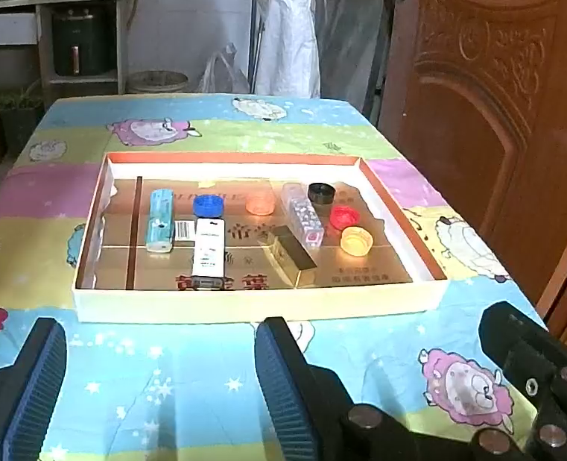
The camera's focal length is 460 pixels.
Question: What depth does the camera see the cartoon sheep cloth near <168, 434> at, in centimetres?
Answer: 25.0

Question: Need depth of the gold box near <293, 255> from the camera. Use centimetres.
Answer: 38.5

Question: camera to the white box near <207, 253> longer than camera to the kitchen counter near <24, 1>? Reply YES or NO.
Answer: NO

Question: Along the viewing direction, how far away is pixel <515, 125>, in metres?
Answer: 0.746

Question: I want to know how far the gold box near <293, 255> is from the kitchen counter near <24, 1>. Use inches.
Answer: 62.8

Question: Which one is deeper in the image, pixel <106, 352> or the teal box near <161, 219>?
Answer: teal box near <161, 219>

